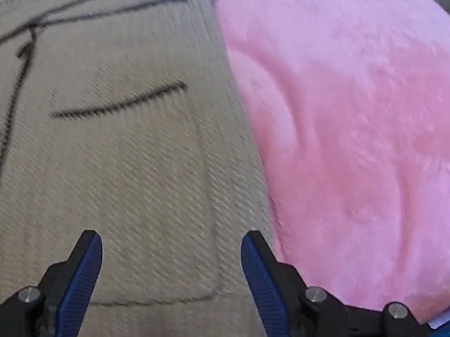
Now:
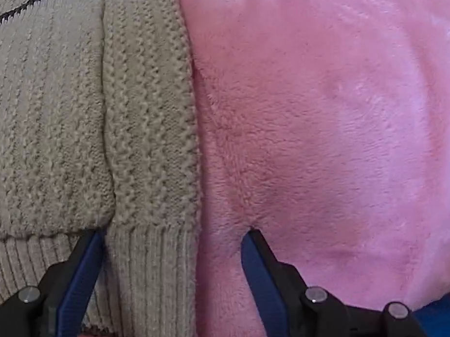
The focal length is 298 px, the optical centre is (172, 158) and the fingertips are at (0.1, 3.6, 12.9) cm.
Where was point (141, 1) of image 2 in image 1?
[229, 137]
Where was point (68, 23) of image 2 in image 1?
[170, 143]
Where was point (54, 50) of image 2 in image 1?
[163, 165]
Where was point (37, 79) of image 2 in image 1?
[154, 190]
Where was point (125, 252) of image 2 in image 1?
[229, 312]
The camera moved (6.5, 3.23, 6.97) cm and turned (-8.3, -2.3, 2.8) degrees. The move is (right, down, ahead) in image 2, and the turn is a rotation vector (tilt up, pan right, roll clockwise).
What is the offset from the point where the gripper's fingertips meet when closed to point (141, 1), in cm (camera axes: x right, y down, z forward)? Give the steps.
Same point in image 1: (229, 137)
Lens distortion: significant, but it mostly cancels in the depth
With the camera's turn undone = (229, 137) rotated by (8.3, 2.3, -2.8) degrees = (241, 89)
Shift in x = 241 - 141 = 100 px
Pixels from centre = 241 - 172 = 69 px
Depth = (focal length * move right - pixels from centre * move ahead) / shift = (298 * 6.5 - 69 * 6.97) / 100 = (1937 - 480.93) / 100 = 1456.07 / 100 = 14.6 cm
Right of the camera ~ -1.7 cm
Down from the camera ~ -8.6 cm
From the fingertips = (right, down, depth) - fingertips = (-1.7, -8.6, 14.6) - (0.1, 3.6, 12.9) = (-1.8, -12.2, 1.7) cm
Would closing now pinch that exact spot? no
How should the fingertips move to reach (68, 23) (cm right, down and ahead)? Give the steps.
Same point in image 1: (170, 143)
Lens distortion: too large to triangulate
Depth by eye ~ 14.7 cm
Right of the camera ~ -5.8 cm
Down from the camera ~ -7.5 cm
From the fingertips = (right, down, depth) - fingertips = (-5.8, -7.5, 14.7) - (0.1, 3.6, 12.9) = (-5.9, -11.1, 1.8) cm
Would closing now pinch that exact spot? no
